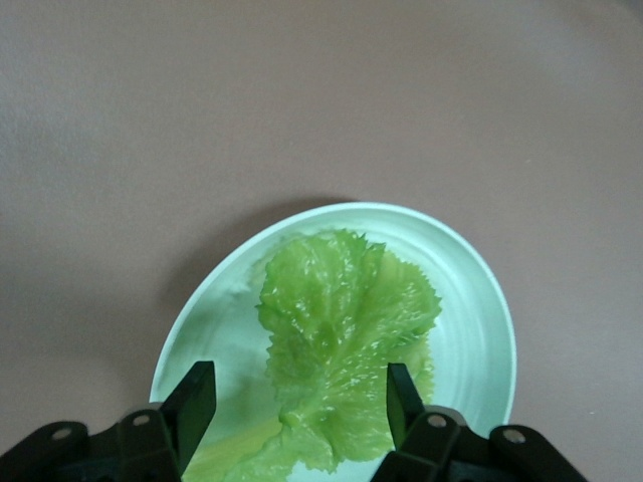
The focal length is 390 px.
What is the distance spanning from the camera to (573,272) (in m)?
0.267

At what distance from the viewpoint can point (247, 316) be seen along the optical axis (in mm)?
187

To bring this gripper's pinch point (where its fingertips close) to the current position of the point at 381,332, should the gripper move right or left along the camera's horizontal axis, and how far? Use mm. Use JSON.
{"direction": "right", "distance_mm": 36}

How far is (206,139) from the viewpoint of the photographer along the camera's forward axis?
0.602 feet

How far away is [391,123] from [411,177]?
3.2 cm

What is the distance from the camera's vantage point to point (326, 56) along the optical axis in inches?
7.84

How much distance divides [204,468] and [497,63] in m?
0.268

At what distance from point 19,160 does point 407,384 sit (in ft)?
0.585

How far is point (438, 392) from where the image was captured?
227 millimetres

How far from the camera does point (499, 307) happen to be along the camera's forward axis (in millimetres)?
220

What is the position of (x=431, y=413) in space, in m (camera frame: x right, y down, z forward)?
(0.032, 0.050, 0.115)

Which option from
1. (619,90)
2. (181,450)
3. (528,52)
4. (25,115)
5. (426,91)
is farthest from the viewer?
(619,90)

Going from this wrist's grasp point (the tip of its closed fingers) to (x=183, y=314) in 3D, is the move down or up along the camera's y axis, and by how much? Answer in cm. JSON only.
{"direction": "up", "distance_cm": 3.3}

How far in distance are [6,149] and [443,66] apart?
218mm

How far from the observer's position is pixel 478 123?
0.763 feet

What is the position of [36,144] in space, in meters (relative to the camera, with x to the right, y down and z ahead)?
(-0.121, -0.042, 0.162)

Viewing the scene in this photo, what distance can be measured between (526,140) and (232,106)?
18.2 cm

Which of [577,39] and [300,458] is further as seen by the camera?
[577,39]

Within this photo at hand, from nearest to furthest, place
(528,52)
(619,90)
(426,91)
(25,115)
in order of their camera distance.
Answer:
(25,115) → (426,91) → (528,52) → (619,90)

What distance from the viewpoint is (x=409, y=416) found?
11.8 cm

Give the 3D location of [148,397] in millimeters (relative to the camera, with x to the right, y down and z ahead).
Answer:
(-84, 72, 184)

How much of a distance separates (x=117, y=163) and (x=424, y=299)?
15.3cm

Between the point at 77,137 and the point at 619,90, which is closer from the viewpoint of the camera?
the point at 77,137

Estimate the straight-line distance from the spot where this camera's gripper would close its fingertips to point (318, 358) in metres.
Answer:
0.016

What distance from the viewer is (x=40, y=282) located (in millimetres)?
166

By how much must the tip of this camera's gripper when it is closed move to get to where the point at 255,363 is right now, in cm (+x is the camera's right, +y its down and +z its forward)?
(-2.3, -0.5, 2.4)
